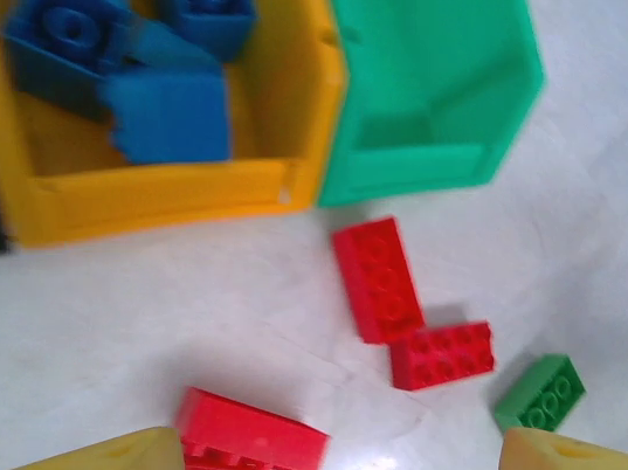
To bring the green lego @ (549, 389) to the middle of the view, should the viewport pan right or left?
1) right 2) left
1) right
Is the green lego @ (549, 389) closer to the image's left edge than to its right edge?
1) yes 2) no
2) no
